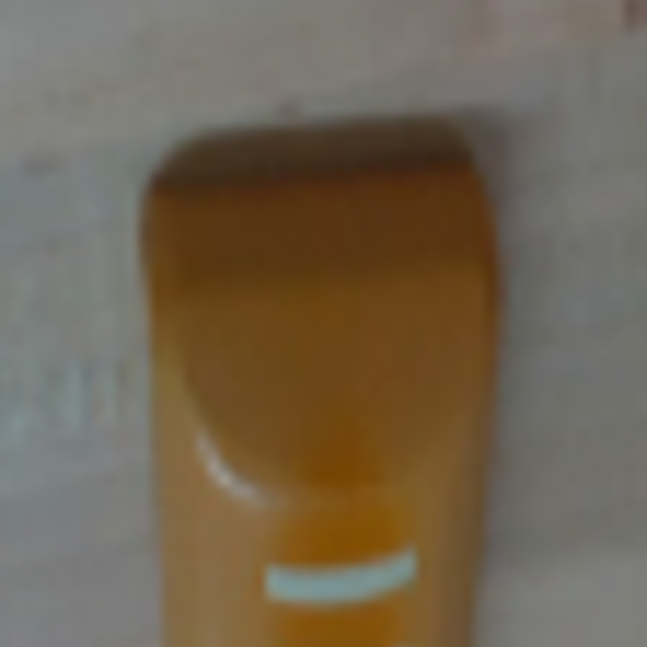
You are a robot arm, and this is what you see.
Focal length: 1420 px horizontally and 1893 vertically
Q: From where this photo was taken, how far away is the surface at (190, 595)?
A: Depth: 7.5 in.
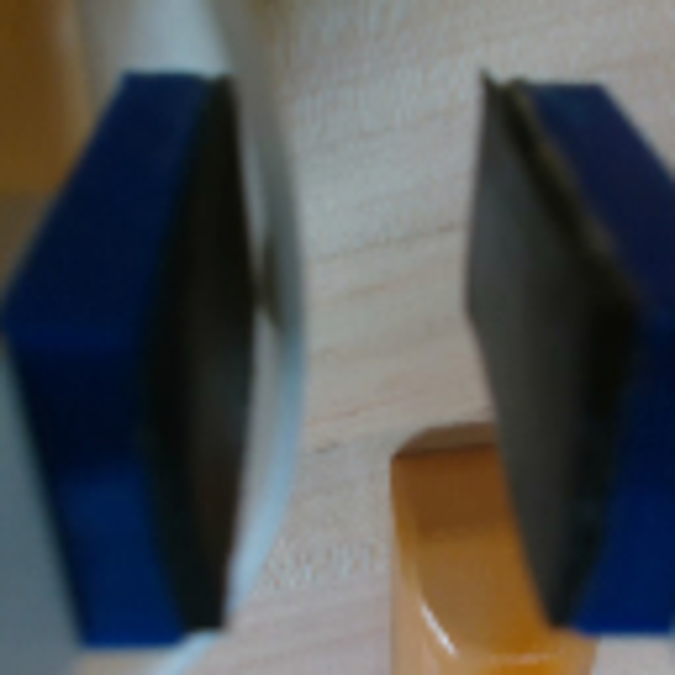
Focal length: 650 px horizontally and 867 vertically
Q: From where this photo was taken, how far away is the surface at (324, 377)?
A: Depth: 4.8 in.
